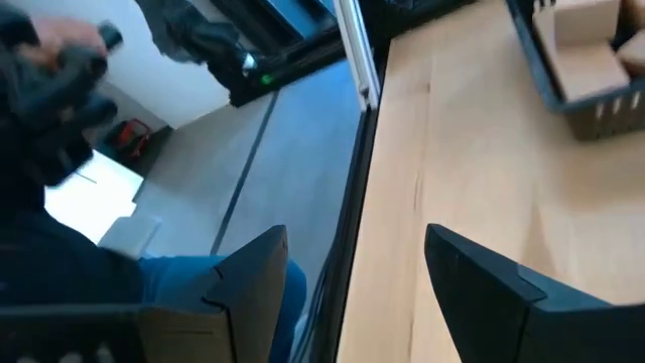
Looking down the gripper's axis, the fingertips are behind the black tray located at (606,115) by 73 mm.
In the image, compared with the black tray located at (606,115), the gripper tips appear lower.
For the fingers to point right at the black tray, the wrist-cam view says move up.
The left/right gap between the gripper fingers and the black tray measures 132 mm right.
